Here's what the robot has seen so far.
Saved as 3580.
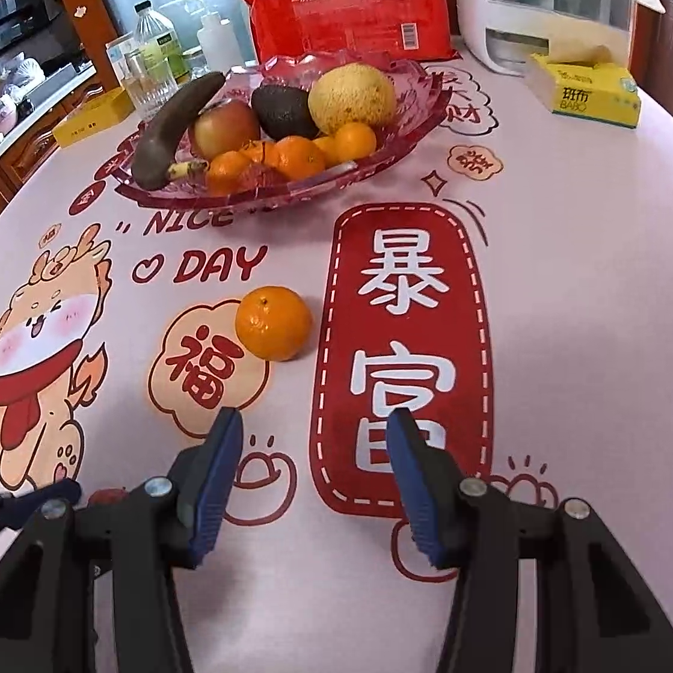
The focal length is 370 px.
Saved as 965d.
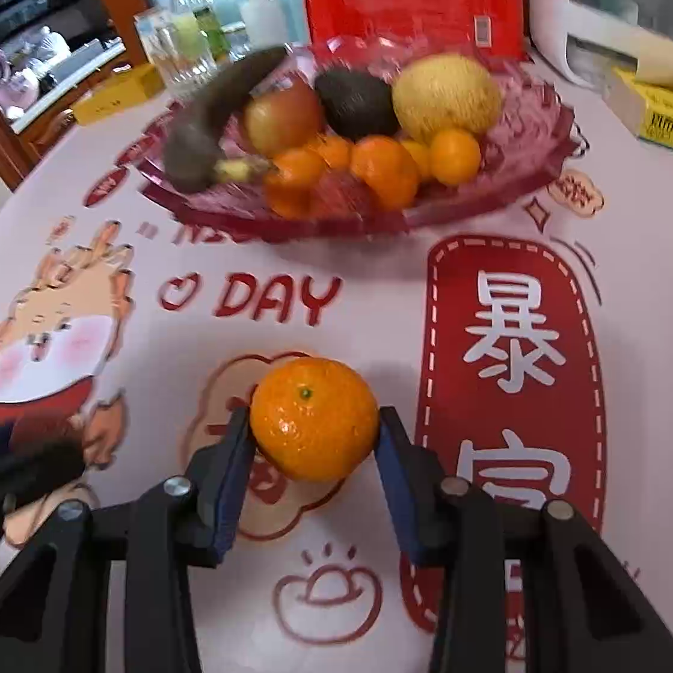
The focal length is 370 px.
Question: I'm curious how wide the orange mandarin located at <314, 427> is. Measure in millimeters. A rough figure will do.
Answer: Approximately 41mm.

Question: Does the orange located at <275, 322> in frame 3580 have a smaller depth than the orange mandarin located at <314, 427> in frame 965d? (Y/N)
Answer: N.

